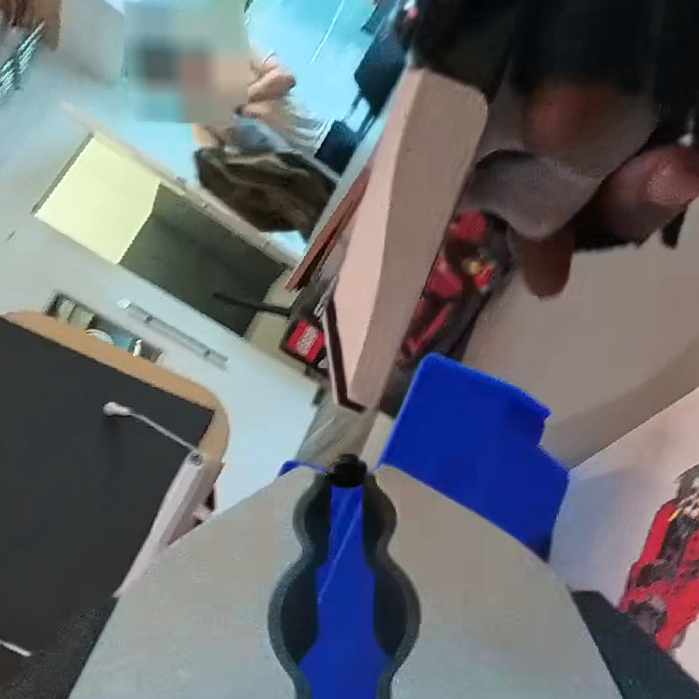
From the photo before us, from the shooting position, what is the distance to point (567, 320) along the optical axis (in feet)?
1.651

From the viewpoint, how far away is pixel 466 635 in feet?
0.272

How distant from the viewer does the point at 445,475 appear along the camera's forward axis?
332 millimetres

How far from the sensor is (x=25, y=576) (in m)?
0.529

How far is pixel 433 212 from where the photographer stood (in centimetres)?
13.4

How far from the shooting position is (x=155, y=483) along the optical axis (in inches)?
23.18
